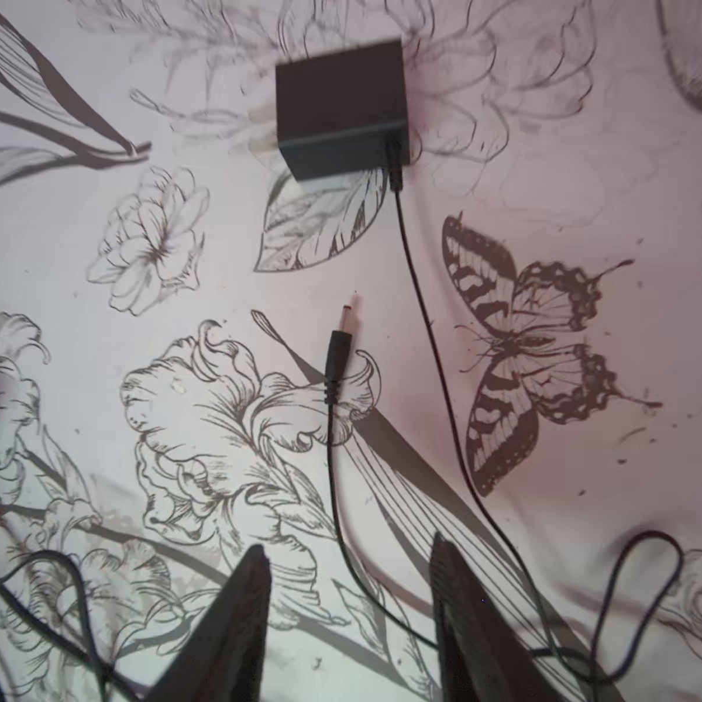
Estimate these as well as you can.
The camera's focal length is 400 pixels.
fingertips to the small black barrel plug near <340, 352> along approach axis - 7.4 cm
the small black barrel plug near <340, 352> height off gripper centerline, wrist view - 1.5 cm up
